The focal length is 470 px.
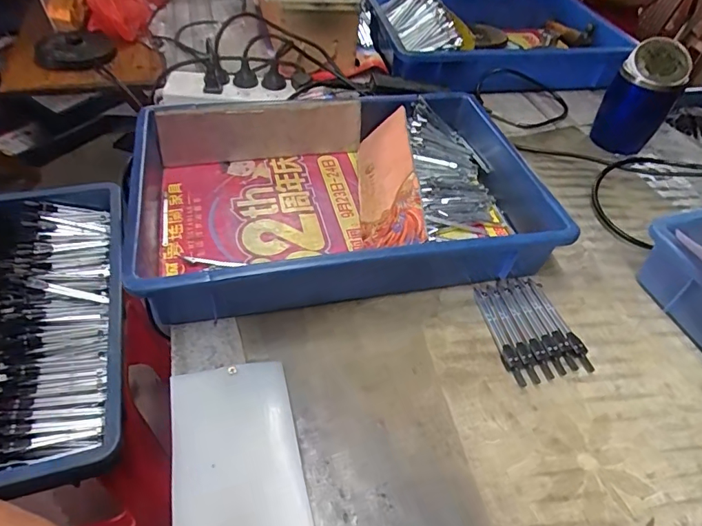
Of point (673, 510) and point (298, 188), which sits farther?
point (298, 188)

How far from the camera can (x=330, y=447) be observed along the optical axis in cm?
37.6

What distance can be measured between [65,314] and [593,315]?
0.597m

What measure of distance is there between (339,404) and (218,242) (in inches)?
8.48

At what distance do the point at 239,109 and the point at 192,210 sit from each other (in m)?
0.138

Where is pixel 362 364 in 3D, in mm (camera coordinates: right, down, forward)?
(10, 93, 431)

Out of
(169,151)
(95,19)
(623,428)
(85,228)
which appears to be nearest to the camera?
(623,428)

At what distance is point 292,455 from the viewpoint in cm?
35.5

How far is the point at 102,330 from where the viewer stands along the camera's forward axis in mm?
571

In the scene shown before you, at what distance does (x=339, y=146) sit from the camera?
0.611 m

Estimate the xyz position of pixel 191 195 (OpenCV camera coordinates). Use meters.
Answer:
(-0.184, -0.079, 0.545)

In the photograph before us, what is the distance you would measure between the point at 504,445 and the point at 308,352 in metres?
0.184

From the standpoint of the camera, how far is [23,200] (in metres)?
0.634

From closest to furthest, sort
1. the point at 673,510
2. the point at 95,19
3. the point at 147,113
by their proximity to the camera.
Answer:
the point at 673,510 → the point at 147,113 → the point at 95,19

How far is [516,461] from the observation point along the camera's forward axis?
1.256 ft

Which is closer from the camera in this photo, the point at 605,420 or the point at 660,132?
the point at 605,420

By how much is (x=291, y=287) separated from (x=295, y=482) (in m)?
0.159

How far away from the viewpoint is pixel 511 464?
0.381m

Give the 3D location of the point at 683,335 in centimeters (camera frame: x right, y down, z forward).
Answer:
(33.3, 7.3, 47.3)

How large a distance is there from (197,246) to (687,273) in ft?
1.586

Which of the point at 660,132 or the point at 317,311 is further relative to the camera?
the point at 660,132

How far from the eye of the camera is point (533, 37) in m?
0.892

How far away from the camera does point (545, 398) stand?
0.422 metres
